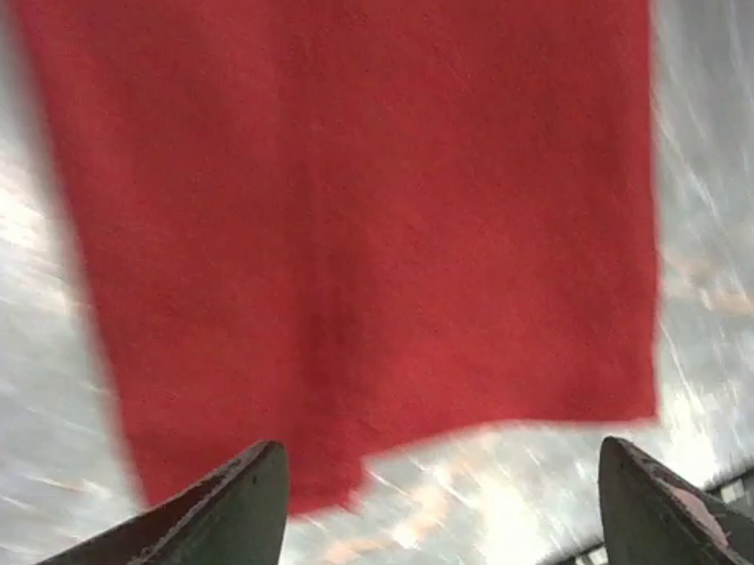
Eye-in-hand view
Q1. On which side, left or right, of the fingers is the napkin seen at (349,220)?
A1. left

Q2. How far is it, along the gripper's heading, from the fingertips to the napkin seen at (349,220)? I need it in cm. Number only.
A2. 8.3

